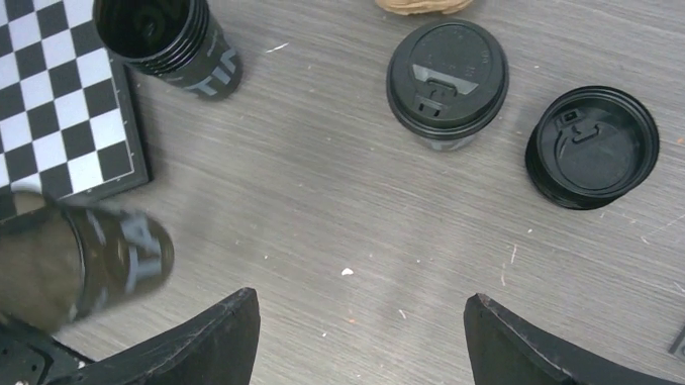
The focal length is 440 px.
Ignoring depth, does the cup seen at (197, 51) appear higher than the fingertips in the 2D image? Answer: Yep.
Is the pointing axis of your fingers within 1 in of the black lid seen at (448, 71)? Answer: Nope.
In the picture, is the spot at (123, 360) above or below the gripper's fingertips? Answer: The spot at (123, 360) appears below the gripper's fingertips in the picture.
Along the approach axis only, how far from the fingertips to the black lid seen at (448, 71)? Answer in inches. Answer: The black lid seen at (448, 71) is 8.5 in ahead.
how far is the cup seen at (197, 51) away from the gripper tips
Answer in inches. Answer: The gap is 12.2 in.
